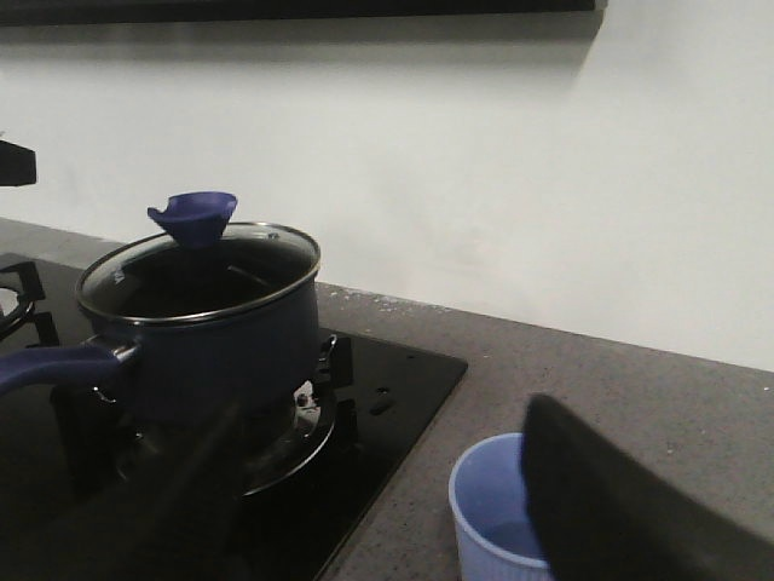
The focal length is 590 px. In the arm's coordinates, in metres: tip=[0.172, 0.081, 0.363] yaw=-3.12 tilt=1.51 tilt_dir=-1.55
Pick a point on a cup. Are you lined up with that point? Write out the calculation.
Cup: pixel (502, 508)
Where the gripper would land if lowered vertically: below the picture
Offset right in the picture ~ 0.012 m
Offset up in the picture ~ -0.037 m, after correcting for the viewing angle (in raw pixels, the point is above the landing spot)
Picture right, in the arm's axes = (cos(yaw), sin(yaw)) = (cos(-3.12), sin(-3.12)) = (-1.000, -0.022)
Picture up, in the arm's axes = (-sin(yaw), cos(yaw)) = (0.022, -1.000)
Move = offset right * picture right + offset up * picture up = 0.012 * (-1.000, -0.022) + (-0.037) * (0.022, -1.000) = (-0.013, 0.037) m
Goal = tip + move = (0.172, 0.081) + (-0.013, 0.037) = (0.159, 0.118) m
Length of the move = sqrt((-0.013)**2 + 0.037**2) = 0.039 m
Lined up (within 0.02 m)? 0.039 >= 0.02, so no
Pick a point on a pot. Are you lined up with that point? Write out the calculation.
Pot: pixel (204, 326)
Where the gripper would land if lowered vertically: below the picture
Offset right in the picture ~ -0.115 m
Offset up in the picture ~ 0.229 m
Picture right, in the arm's axes = (cos(yaw), sin(yaw)) = (cos(-3.12), sin(-3.12)) = (-1.000, -0.022)
Picture up, in the arm's axes = (-sin(yaw), cos(yaw)) = (0.022, -1.000)
Move = offset right * picture right + offset up * picture up = -0.115 * (-1.000, -0.022) + 0.229 * (0.022, -1.000) = (0.120, -0.226) m
Goal = tip + move = (0.172, 0.081) + (0.120, -0.226) = (0.292, -0.145) m
Length of the move = sqrt(0.120**2 + (-0.226)**2) = 0.256 m
Lined up (within 0.02 m)? 0.256 >= 0.02, so no
